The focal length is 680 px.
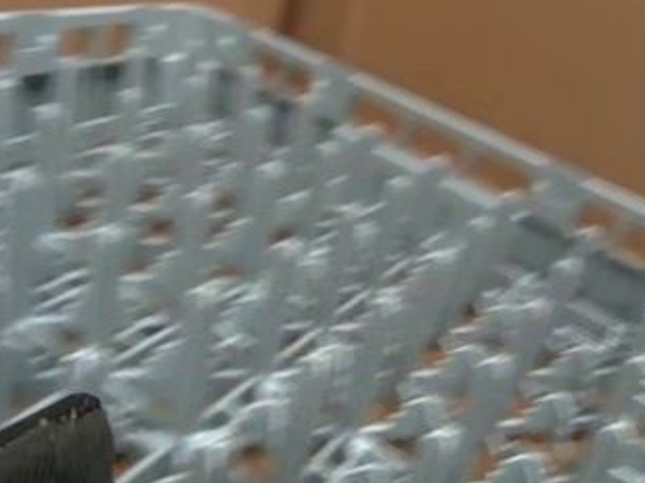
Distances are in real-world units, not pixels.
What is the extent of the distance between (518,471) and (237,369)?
0.469 ft

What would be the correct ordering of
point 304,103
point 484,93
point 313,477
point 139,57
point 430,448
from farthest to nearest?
point 484,93 > point 139,57 > point 304,103 > point 313,477 > point 430,448

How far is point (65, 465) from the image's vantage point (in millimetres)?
93

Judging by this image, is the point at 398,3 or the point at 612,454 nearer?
the point at 612,454

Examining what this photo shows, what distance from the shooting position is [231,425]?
314 mm

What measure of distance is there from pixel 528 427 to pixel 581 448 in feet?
0.100

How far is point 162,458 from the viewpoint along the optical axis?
0.298 m

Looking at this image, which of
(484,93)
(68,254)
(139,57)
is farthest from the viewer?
(484,93)

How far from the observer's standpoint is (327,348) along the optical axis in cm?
37.2

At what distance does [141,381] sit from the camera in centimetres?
33.0

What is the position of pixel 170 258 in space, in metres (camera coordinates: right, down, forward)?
(-0.080, 0.008, 0.388)

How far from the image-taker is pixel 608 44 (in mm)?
569

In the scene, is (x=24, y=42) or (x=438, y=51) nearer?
(x=24, y=42)

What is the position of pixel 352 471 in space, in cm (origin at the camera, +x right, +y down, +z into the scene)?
(1.4, 9.7, 29.8)

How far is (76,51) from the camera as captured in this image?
52.7cm

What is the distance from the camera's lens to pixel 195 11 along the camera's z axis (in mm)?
564

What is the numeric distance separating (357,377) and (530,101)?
0.422 meters

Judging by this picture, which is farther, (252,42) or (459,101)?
(459,101)

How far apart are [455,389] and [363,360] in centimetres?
8.1

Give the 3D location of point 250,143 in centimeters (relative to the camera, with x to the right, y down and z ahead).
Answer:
(-5.2, -7.4, 52.0)

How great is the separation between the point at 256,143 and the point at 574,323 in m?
0.265

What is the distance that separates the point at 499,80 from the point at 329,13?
8.88 inches

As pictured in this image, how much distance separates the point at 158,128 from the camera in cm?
56.5
